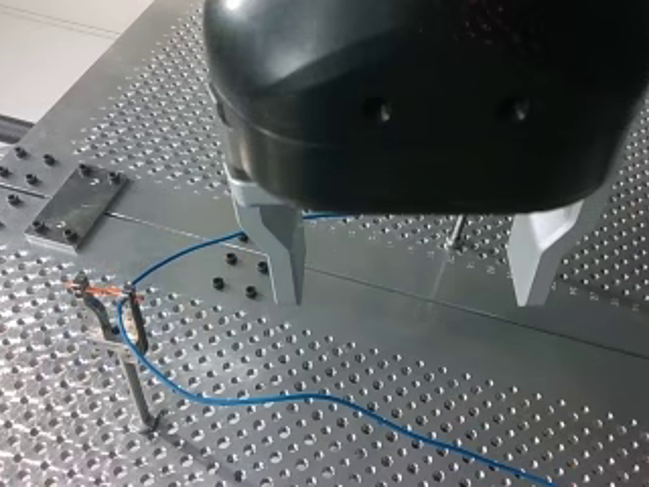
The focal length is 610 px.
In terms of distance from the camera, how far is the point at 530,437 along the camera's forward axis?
1.557ft

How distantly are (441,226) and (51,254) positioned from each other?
363 mm

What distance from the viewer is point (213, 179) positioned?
0.638 meters

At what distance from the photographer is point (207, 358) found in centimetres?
50.2

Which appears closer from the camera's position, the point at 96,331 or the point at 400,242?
the point at 96,331

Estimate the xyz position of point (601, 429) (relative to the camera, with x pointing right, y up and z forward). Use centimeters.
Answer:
(22.4, -15.0, 48.3)

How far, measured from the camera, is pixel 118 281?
54.7cm

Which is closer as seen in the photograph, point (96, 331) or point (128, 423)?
point (96, 331)

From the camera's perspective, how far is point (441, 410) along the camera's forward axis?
19.09 inches

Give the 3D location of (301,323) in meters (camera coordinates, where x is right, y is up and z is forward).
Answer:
(-0.020, -0.069, 0.530)

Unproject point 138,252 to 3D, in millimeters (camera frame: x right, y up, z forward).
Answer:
(-167, -9, 569)

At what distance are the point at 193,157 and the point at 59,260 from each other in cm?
17.3

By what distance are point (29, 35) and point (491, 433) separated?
1.951 meters

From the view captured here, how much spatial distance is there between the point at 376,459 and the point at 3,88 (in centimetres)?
171.9

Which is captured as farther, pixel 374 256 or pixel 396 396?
pixel 374 256

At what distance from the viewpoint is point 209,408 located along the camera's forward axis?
47.4 centimetres

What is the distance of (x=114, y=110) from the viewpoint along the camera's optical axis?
69.5cm

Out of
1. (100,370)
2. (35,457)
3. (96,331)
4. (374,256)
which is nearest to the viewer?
(96,331)

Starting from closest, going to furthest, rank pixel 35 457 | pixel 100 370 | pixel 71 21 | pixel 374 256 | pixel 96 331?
pixel 96 331
pixel 35 457
pixel 100 370
pixel 374 256
pixel 71 21

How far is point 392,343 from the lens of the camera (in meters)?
0.523

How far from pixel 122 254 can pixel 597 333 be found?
1.426 feet

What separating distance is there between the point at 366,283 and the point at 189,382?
17.8 cm

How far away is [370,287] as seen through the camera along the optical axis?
0.562 m
